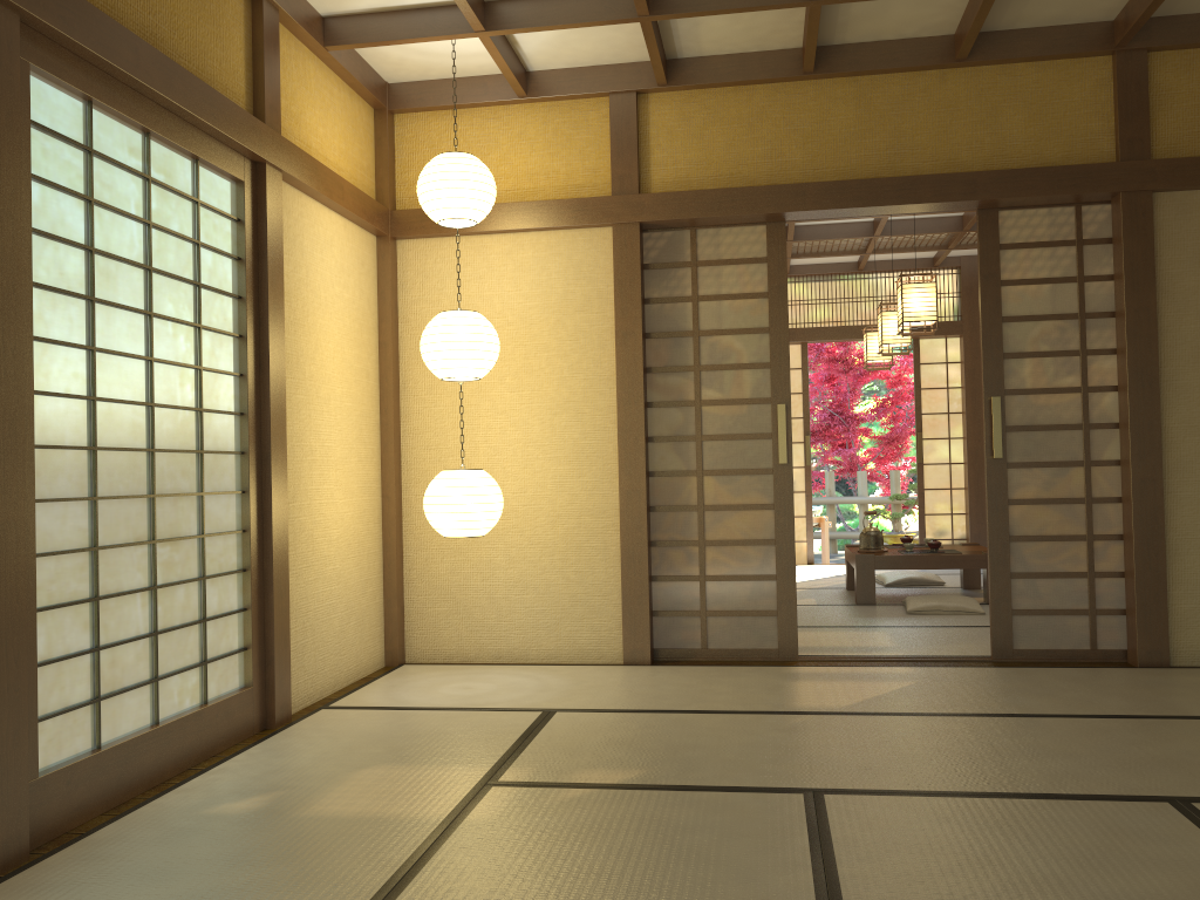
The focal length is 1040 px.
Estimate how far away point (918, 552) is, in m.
7.388
